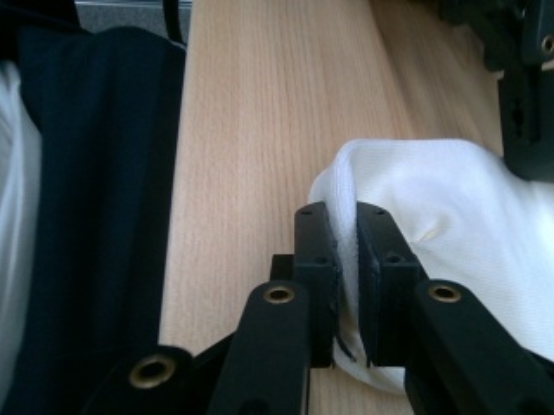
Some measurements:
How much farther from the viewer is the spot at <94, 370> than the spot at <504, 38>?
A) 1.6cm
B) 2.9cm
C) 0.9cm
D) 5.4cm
D)
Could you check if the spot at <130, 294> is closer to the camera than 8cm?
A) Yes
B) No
B)
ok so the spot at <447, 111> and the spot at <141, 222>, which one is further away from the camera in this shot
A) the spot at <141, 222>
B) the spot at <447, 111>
A)
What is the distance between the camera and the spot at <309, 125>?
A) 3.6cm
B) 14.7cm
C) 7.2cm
B)
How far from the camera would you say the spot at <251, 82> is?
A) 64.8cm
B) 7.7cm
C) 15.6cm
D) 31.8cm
C)
